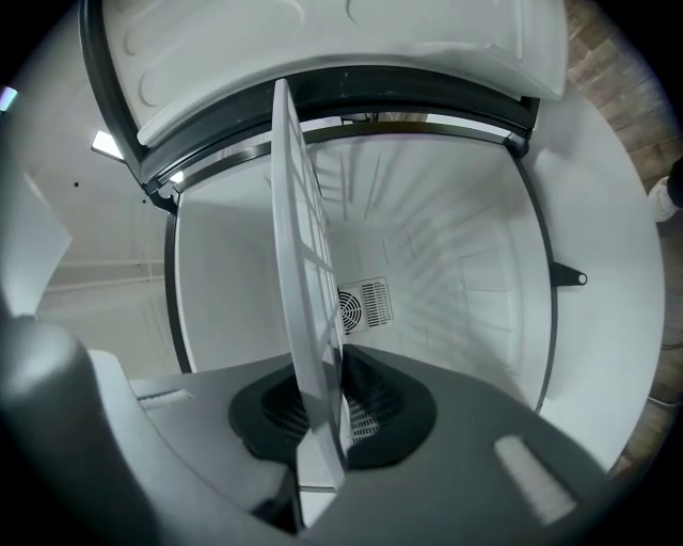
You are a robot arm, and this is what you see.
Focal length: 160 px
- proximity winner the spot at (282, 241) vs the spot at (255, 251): spot at (282, 241)
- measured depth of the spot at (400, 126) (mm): 127
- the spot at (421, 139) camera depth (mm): 131
